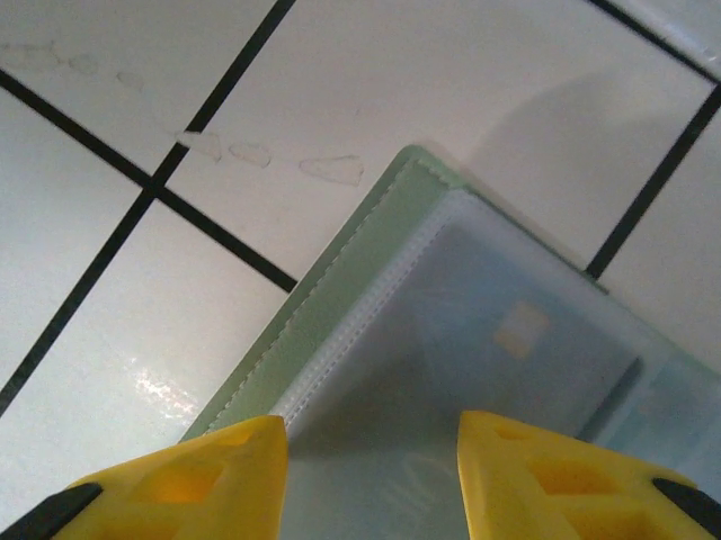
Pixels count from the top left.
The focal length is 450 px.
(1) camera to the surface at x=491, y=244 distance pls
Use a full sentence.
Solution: In this image, the depth of the surface at x=491, y=244 is roughly 10.1 cm.
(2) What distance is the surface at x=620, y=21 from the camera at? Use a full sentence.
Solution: From the viewpoint of this photo, the surface at x=620, y=21 is 10.6 cm away.
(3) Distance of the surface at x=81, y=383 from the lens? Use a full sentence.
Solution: The estimated depth of the surface at x=81, y=383 from the camera is 10.9 cm.
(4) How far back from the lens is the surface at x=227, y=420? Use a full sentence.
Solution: The surface at x=227, y=420 is at a depth of 10.6 cm.
